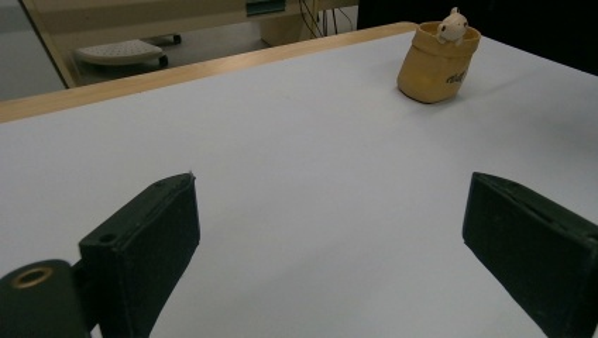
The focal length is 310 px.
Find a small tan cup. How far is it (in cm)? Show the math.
Position in the image: (435, 62)
Opposite edges: (410, 50), (465, 72)
Size in the image = √((465 − 410)² + (72 − 50)²) = 59 px
Physical size ≈ 7.0 cm
Depth = focal length × physical size / size in the image = 310 × 7.0 / 59 = 36.8 cm
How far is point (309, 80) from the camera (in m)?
0.413
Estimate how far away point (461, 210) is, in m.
0.252
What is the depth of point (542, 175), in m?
0.289
